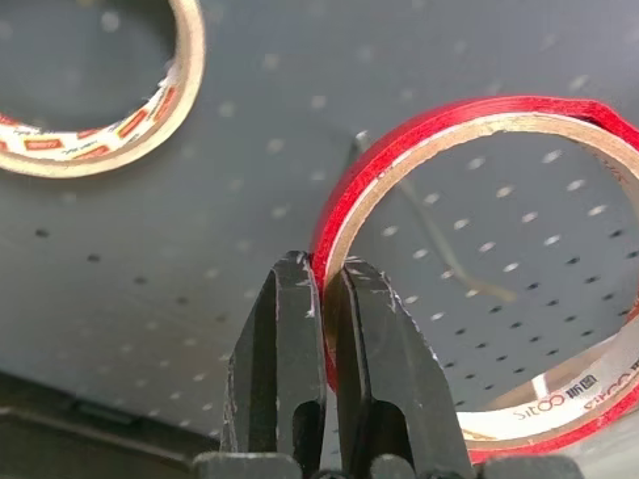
- How far is the metal hook near (425, 219) from me, looking through this camera?
A. 26.1 centimetres B. 113.0 centimetres C. 54.3 centimetres D. 235.2 centimetres
- A
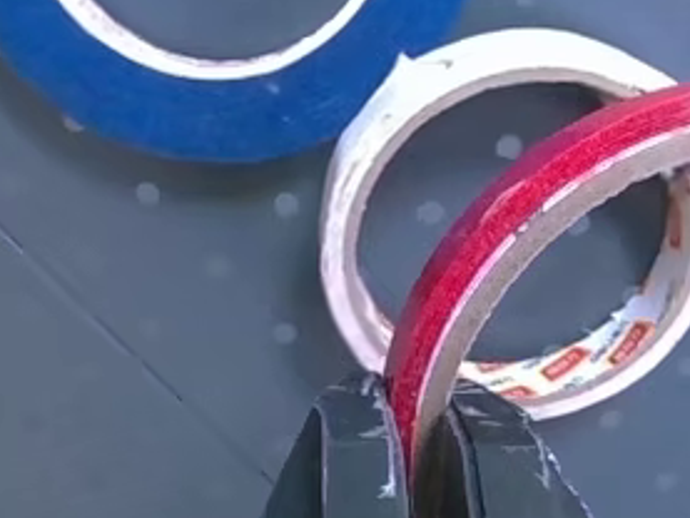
- How far is the surface at (651, 332) from me, looking through this camera?
A. 2.6 centimetres B. 5.3 centimetres C. 11.2 centimetres D. 23.4 centimetres
- D
